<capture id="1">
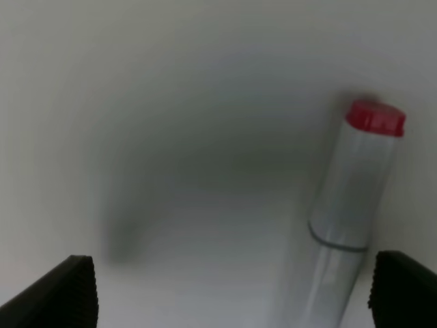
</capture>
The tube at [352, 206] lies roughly 41 millimeters from the fingertips.
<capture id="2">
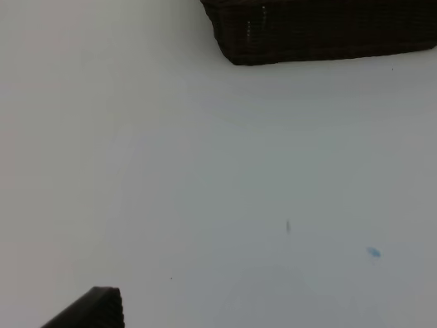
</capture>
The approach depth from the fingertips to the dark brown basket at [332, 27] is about 412 millimeters.
